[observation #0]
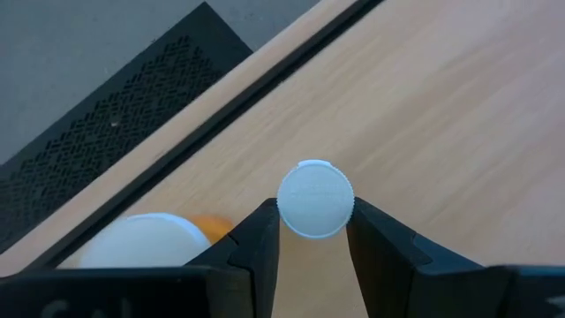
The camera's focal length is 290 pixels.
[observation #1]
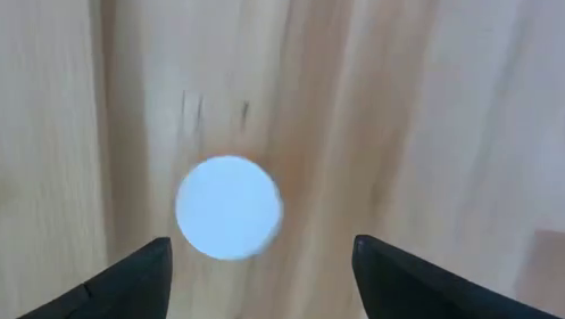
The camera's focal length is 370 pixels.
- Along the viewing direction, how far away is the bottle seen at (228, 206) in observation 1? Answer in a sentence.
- The camera is 16 cm from the bottle seen at (228, 206) in observation 1.
